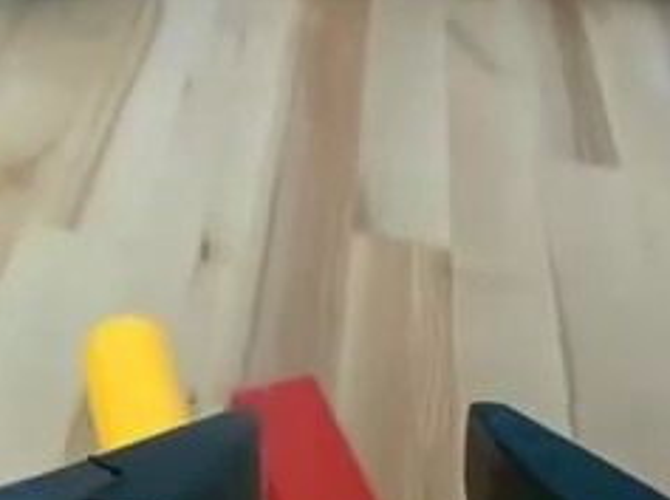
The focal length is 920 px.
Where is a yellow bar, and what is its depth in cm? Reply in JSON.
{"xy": [131, 377], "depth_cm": 28.9}
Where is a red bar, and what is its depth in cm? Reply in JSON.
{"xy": [309, 470], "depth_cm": 28.8}
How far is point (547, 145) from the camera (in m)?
0.458
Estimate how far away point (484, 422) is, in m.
0.100
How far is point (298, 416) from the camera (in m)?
0.302
